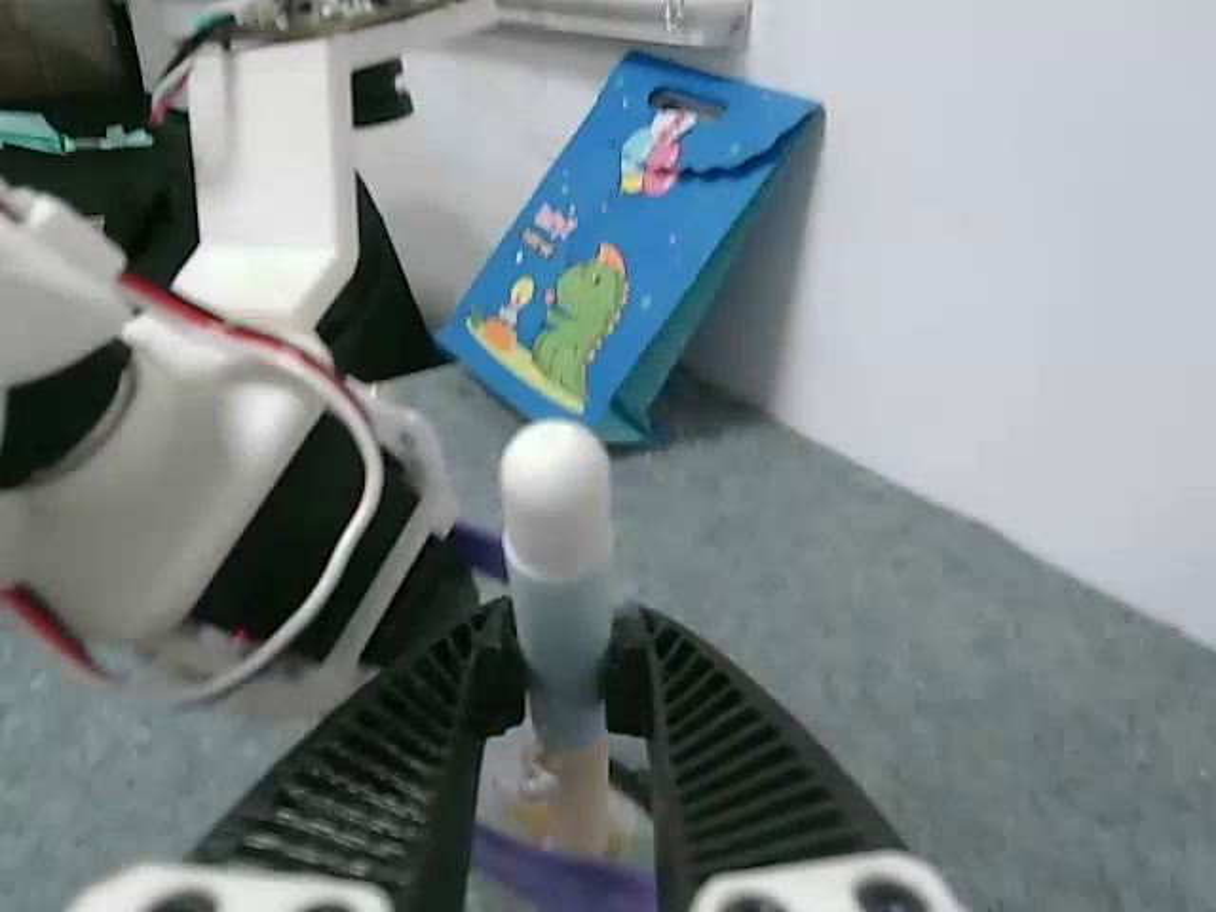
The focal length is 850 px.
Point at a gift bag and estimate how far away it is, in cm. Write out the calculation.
Position in the image: (576, 322)
Edge pixels: (530, 416), (705, 74)
Size in pixels = sqrt((705 - 530)^2 + (416 - 74)^2) = 384 px
Real size: about 25.7 cm
Depth = focal length * real size / size in pixels = 850 * 25.7 / 384 = 56.9 cm
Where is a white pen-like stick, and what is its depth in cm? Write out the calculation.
Position in the image: (572, 608)
Edge pixels: (521, 640), (608, 635)
Size in pixels = sqrt((608 - 521)^2 + (640 - 635)^2) = 87 px
Real size: about 1.2 cm
Depth = focal length * real size / size in pixels = 850 * 1.2 / 87 = 11.7 cm
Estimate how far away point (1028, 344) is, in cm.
46.1
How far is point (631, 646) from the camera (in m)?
0.119
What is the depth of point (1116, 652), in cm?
41.4
